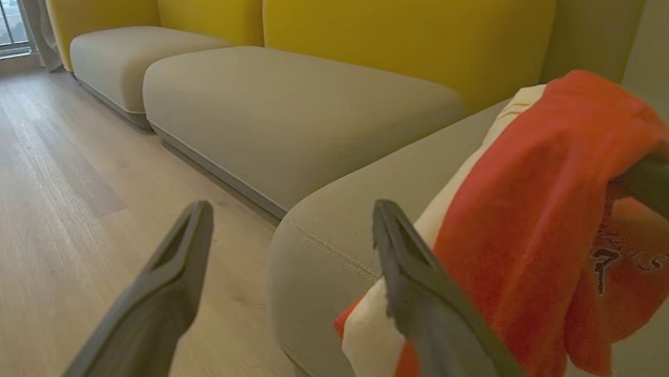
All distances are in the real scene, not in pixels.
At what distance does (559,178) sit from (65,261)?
3.917 feet

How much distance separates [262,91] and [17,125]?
1654mm

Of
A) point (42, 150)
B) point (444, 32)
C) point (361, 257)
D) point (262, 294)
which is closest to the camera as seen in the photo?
point (361, 257)

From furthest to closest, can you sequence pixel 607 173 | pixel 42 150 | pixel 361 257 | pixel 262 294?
1. pixel 42 150
2. pixel 262 294
3. pixel 361 257
4. pixel 607 173

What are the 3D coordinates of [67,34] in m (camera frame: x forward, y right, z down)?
(2.367, -1.690, -0.975)

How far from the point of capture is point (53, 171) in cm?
147.3

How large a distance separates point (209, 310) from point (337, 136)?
0.47 m

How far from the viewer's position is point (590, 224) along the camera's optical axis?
135 mm

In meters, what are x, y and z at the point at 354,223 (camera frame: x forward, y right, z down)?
(0.559, 0.025, 0.047)

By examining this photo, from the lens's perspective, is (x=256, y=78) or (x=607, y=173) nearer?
(x=607, y=173)

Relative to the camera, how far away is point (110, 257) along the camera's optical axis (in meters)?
1.04

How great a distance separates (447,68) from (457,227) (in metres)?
1.16

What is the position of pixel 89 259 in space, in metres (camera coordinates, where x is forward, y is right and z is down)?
(1.033, -0.650, 0.189)

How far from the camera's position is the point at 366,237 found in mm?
534

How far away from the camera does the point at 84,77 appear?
7.343 feet

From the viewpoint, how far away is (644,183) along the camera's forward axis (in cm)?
14.1

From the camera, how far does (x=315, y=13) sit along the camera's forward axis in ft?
5.11

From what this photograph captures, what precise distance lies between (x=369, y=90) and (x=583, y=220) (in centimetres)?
98.9

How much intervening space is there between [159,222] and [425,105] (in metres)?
0.82

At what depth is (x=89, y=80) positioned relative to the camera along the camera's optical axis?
2157mm

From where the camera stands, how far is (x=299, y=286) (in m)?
0.57

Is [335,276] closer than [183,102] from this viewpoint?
Yes
